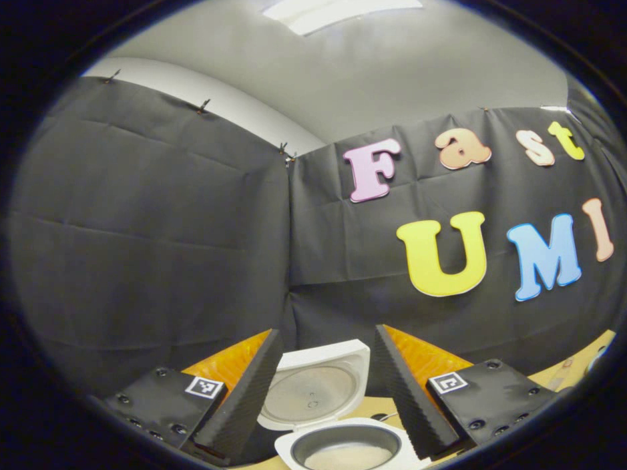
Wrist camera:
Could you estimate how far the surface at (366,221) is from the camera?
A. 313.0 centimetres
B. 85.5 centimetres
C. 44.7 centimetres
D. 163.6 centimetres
B.
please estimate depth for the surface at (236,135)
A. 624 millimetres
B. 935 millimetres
B.
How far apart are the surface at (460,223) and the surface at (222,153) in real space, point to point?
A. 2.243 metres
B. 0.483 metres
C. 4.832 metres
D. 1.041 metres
D.
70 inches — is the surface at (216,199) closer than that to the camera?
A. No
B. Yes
B.
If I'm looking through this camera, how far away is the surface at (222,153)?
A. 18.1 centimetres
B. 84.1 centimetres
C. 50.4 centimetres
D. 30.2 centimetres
B.
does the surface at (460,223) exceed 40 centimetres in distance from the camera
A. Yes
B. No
A.
